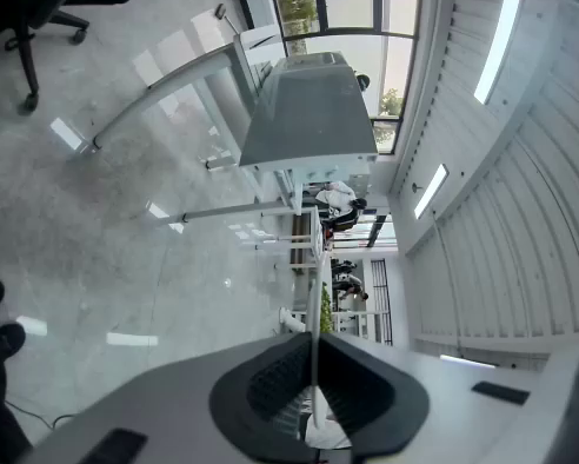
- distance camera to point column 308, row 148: 0.8 ft
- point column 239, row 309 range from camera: 4.9 ft
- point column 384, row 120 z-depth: 9.3 ft
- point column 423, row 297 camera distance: 8.7 ft
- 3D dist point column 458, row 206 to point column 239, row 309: 9.5 ft
